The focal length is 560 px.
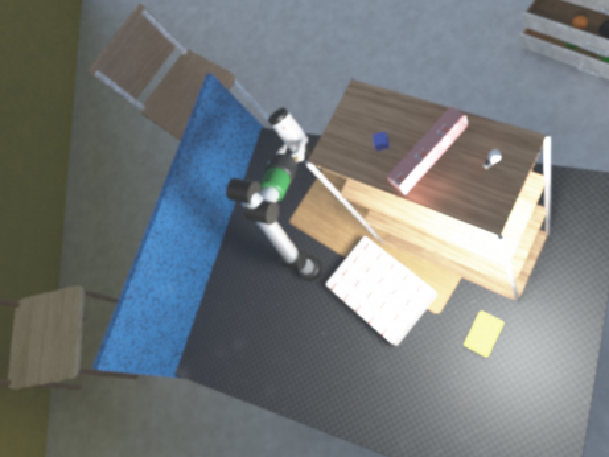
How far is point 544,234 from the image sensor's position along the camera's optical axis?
5.385ft

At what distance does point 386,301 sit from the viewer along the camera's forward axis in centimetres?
172.0

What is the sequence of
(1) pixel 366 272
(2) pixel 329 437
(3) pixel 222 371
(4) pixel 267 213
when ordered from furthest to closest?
(2) pixel 329 437, (3) pixel 222 371, (1) pixel 366 272, (4) pixel 267 213

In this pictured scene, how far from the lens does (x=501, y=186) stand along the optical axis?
3.488 ft

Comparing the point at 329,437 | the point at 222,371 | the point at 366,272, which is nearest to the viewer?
the point at 366,272

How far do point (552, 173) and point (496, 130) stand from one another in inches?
27.67

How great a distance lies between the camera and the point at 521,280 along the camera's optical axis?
1.63 metres

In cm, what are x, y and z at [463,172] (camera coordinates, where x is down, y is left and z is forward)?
(-11.2, -31.8, 110.1)

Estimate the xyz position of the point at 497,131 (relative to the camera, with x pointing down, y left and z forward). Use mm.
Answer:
(-195, -388, 1098)

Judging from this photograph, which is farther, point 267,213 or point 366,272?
point 366,272

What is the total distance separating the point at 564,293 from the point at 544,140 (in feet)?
2.26

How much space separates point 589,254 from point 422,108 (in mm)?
773

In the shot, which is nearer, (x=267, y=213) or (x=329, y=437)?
(x=267, y=213)

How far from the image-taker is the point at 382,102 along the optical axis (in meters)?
1.22

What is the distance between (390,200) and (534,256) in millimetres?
551

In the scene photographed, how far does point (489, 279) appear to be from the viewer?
5.468 ft

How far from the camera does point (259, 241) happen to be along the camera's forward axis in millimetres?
2023

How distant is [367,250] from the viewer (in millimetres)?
1793

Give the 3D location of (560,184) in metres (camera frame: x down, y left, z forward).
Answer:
(-0.135, -0.782, 1.672)

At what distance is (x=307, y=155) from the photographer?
1.65 m

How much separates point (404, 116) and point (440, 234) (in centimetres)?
30.2

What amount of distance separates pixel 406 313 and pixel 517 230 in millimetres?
537
